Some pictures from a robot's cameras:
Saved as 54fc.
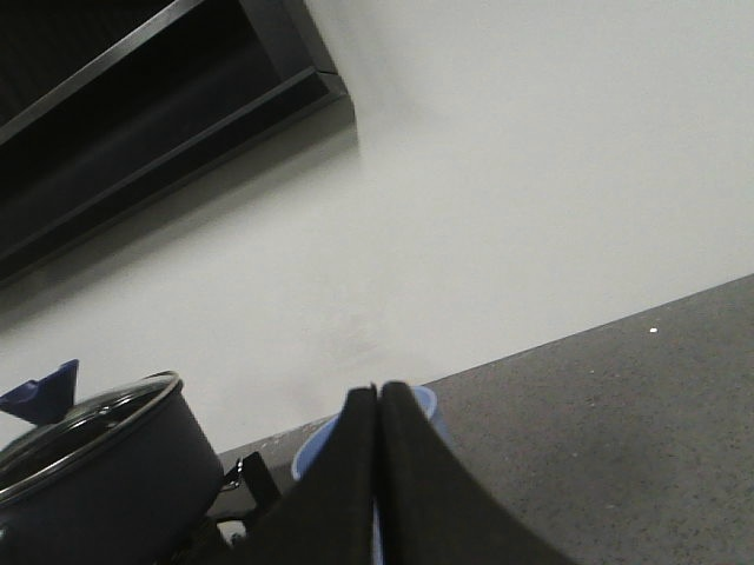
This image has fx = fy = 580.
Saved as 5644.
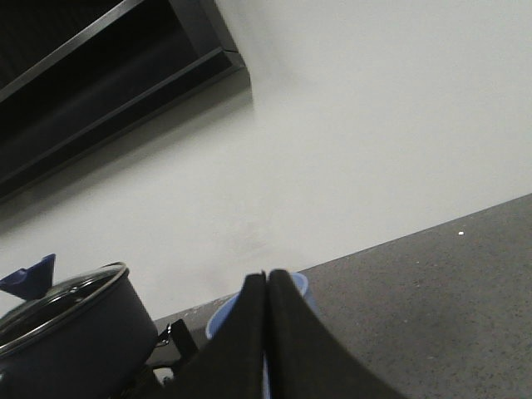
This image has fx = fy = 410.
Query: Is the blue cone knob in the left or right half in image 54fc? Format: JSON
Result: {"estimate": "left"}
